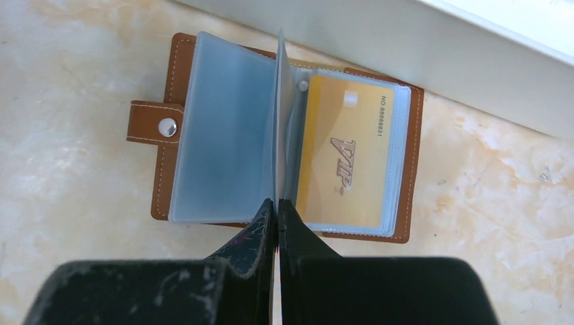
1. Is the spot at pixel (428, 200) farther from the camera than the spot at pixel (45, 120), or is it the other way around?
[A] the spot at pixel (45, 120)
[B] the spot at pixel (428, 200)
B
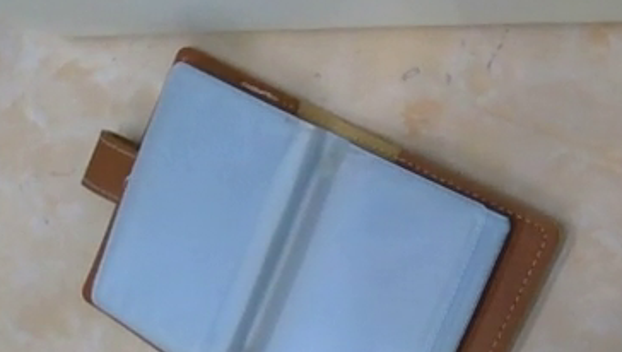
2. Is the spot at pixel (576, 137) farther from the camera than the spot at pixel (106, 173), or is it the other way around?
[A] the spot at pixel (106, 173)
[B] the spot at pixel (576, 137)
A
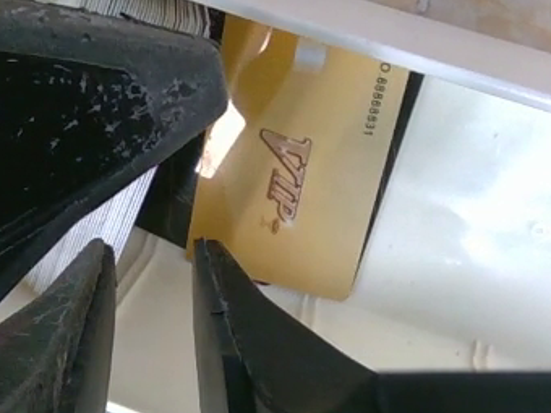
3. Is the spot at pixel (21, 237) farther from the camera than the spot at pixel (464, 144), or is it the other way around?
[A] the spot at pixel (21, 237)
[B] the spot at pixel (464, 144)
B
